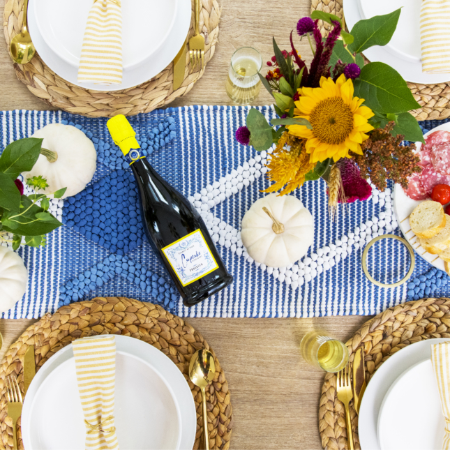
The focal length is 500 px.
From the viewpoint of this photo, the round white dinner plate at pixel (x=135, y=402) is 82.9 cm away.
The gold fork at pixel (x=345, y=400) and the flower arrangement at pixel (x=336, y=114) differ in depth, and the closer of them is the flower arrangement.
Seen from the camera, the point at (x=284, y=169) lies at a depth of 64.9 cm.
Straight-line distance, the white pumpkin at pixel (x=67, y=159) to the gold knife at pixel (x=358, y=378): 60.0 cm.
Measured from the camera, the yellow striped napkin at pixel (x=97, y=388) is 78.5 cm away.
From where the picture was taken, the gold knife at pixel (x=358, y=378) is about 84.3 cm away.
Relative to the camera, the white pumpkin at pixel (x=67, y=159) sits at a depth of 80.6 cm.
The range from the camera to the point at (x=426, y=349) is 83.7 cm.
